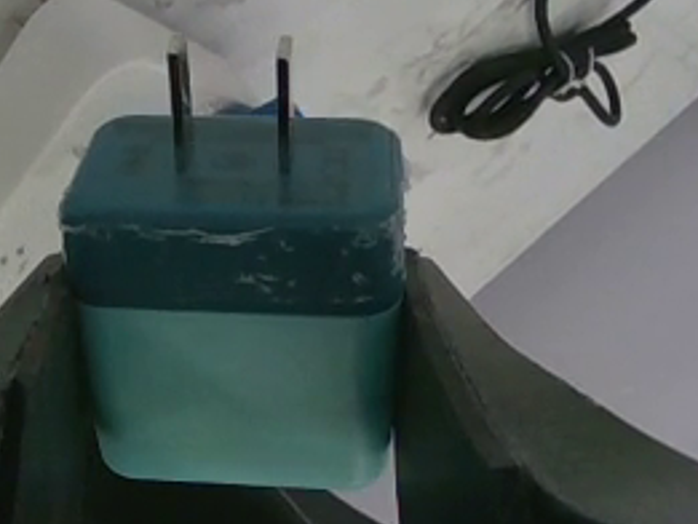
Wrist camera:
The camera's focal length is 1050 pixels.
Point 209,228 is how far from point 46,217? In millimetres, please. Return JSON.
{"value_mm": 234}

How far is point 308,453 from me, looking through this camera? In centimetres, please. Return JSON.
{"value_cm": 13.9}

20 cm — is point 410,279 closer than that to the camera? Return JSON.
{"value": true}

